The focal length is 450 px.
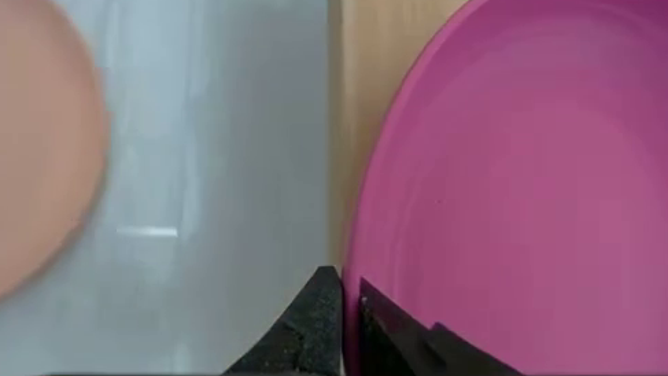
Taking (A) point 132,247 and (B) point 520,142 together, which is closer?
(B) point 520,142

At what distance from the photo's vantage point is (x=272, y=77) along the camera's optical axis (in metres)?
0.295

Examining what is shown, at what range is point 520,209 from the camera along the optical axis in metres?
0.143

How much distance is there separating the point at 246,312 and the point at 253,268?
0.026 m

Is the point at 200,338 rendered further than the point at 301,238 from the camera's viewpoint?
No

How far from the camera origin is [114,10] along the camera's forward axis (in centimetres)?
25.5

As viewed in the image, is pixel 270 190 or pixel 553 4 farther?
pixel 270 190

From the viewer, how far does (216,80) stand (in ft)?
0.907

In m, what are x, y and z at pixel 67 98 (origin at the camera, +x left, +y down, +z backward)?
(0.147, -0.050, -0.234)

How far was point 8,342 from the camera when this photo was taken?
0.667 feet

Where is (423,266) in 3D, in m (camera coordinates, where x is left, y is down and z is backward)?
(-0.025, 0.022, -0.127)

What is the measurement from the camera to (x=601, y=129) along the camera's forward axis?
0.159 metres

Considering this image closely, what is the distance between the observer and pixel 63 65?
23.6 cm

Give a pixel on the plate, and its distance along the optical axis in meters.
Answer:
(498, 260), 0.138 meters

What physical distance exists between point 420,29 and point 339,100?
4.3cm

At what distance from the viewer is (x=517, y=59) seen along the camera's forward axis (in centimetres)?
14.3

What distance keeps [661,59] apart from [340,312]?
0.491 ft

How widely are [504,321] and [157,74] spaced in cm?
22.7
